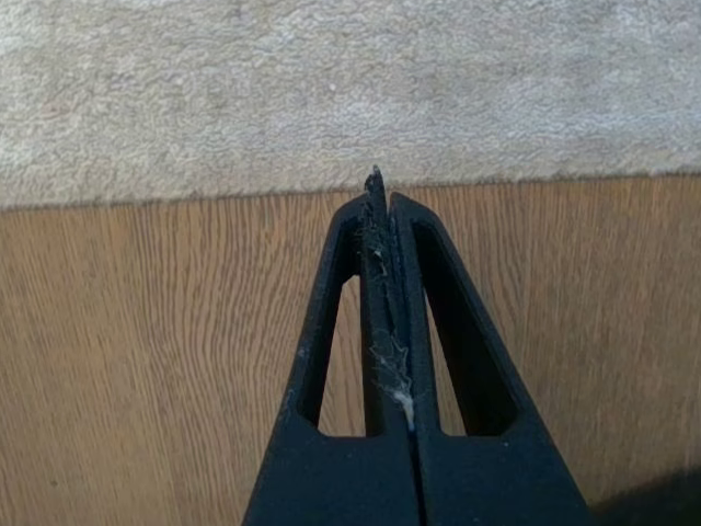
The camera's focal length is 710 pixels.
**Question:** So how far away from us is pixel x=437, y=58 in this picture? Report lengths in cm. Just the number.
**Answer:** 40.9

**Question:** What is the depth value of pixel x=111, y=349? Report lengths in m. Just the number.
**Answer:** 0.505

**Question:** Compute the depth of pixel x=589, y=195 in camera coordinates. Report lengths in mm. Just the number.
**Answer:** 452

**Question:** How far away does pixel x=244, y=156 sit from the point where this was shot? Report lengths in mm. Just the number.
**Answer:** 433

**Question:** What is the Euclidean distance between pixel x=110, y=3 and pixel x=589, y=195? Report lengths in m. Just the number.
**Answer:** 0.310

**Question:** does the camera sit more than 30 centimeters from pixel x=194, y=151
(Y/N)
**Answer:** Y

